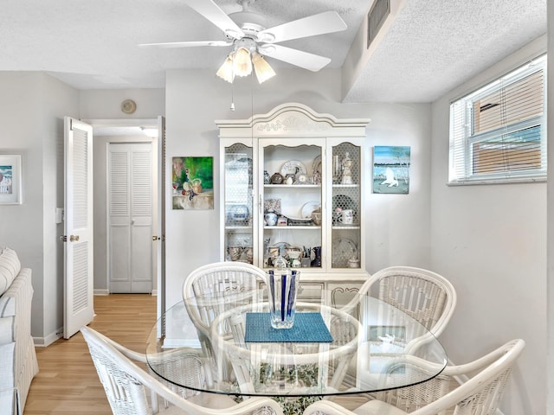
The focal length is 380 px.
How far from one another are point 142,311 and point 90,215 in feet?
4.30

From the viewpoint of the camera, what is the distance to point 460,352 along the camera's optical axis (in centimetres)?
281

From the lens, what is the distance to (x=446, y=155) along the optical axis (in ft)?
10.2

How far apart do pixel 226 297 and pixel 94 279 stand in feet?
12.6

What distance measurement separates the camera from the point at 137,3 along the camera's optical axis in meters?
2.26

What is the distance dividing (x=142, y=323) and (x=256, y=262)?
5.84 feet

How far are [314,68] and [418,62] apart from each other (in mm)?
659

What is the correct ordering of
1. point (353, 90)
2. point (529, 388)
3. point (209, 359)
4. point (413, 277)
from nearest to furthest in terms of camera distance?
point (209, 359)
point (529, 388)
point (413, 277)
point (353, 90)

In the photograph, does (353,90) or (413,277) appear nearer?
(413,277)

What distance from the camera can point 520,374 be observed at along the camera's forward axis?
2070mm

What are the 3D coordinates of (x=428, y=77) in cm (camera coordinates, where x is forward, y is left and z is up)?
(268, -107, 93)

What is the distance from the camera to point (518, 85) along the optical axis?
2170 mm

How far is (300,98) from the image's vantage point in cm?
346

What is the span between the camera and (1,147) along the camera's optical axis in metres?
3.51

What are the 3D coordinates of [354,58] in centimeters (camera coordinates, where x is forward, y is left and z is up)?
(282, -58, 112)

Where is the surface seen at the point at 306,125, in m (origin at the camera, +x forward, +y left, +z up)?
(3.10, -0.25, 0.67)

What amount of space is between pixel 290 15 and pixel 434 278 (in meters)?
1.87

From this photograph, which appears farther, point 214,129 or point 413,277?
point 214,129

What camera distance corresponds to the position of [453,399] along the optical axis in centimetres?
105

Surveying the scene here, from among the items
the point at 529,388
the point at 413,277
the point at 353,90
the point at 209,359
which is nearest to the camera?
the point at 209,359

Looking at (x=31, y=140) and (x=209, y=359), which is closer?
(x=209, y=359)

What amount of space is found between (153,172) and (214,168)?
7.43ft

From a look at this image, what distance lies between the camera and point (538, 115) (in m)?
1.97
